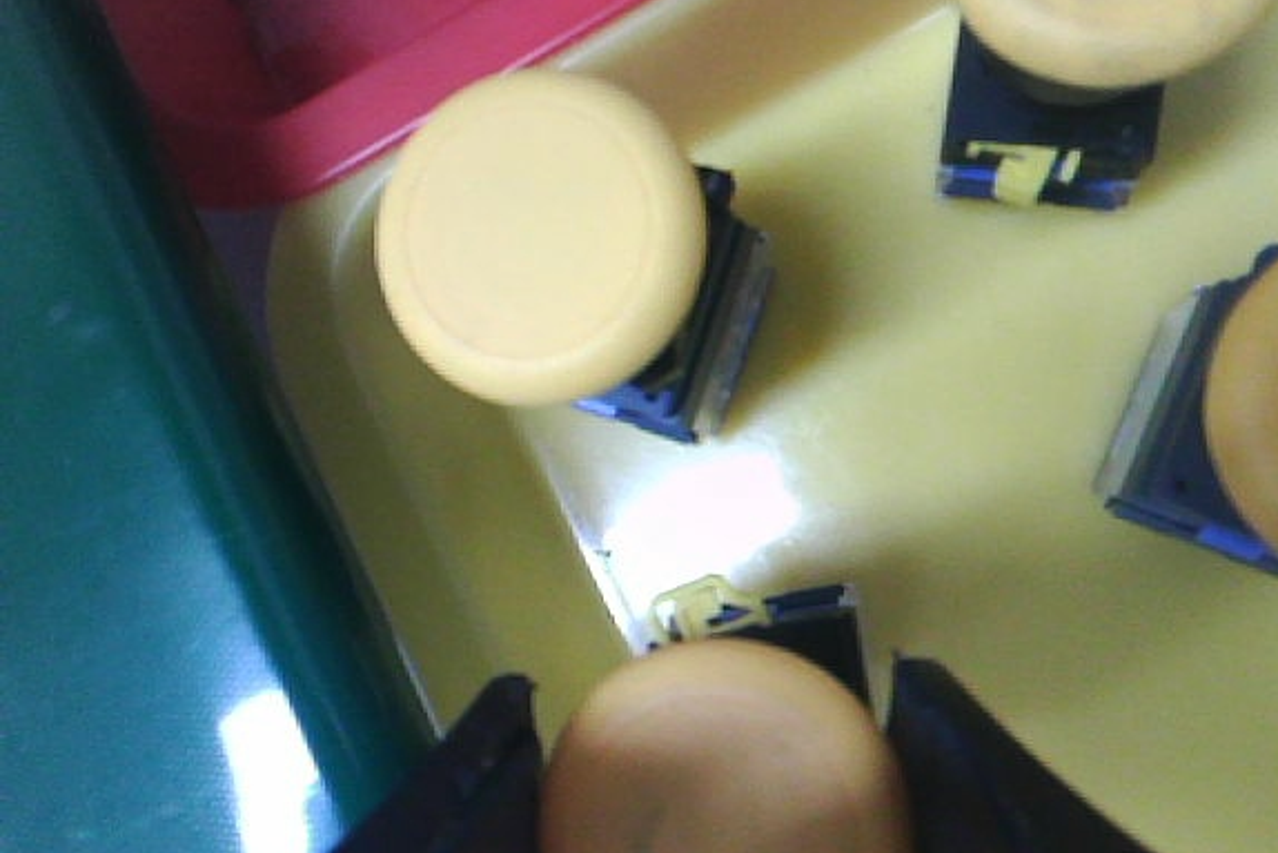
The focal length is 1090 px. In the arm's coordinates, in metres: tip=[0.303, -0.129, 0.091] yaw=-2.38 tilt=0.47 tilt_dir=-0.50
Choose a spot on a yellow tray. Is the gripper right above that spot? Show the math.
Yellow tray: pixel (947, 353)
Going straight down, the gripper lands at: (733, 756)
Gap right in the picture ~ 0.028 m
Gap up in the picture ~ 0.057 m
Picture right, in the arm's axes = (cos(yaw), sin(yaw)) = (cos(-2.38), sin(-2.38)) = (-0.724, -0.690)
Picture up, in the arm's axes = (-sin(yaw), cos(yaw)) = (0.690, -0.724)
Move = gap right * picture right + gap up * picture up = 0.028 * (-0.724, -0.690) + 0.057 * (0.690, -0.724) = (0.019, -0.061) m
Target = tip + move = (0.303, -0.129) + (0.019, -0.061) = (0.322, -0.190) m
Distance to move = sqrt(0.019**2 + (-0.061)**2) = 0.064 m
Lined up (within 0.02 m)? 0.064 >= 0.02, so no
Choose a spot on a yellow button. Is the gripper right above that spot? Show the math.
Yellow button: pixel (542, 223)
Going straight down, the gripper lands at: (733, 756)
Gap right in the picture ~ -0.020 m
Gap up in the picture ~ 0.059 m
Picture right, in the arm's axes = (cos(yaw), sin(yaw)) = (cos(-2.38), sin(-2.38)) = (-0.724, -0.690)
Picture up, in the arm's axes = (-sin(yaw), cos(yaw)) = (0.690, -0.724)
Move = gap right * picture right + gap up * picture up = -0.020 * (-0.724, -0.690) + 0.059 * (0.690, -0.724) = (0.055, -0.029) m
Target = tip + move = (0.303, -0.129) + (0.055, -0.029) = (0.358, -0.158) m
Distance to move = sqrt(0.055**2 + (-0.029)**2) = 0.062 m
Lined up (within 0.02 m)? 0.062 >= 0.02, so no
